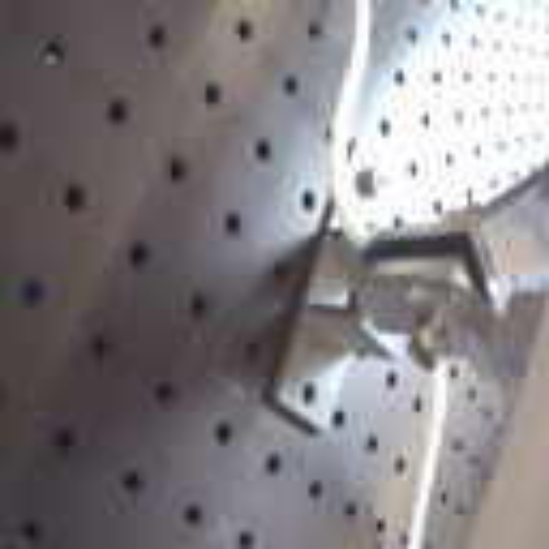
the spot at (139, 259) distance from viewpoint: 14.3 centimetres
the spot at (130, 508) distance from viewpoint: 13.3 centimetres
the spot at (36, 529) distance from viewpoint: 11.8 centimetres
